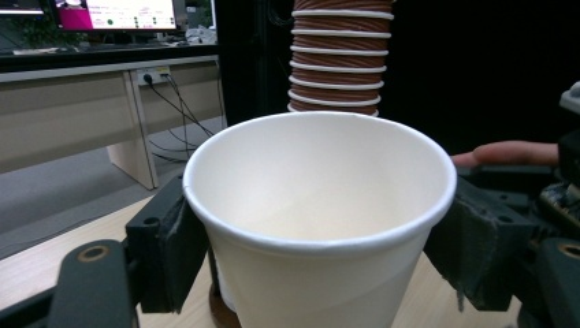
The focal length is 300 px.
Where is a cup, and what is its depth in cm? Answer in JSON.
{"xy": [315, 226], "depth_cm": 12.6}
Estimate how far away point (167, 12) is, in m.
1.77
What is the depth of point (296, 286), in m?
0.06
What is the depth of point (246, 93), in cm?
146.0
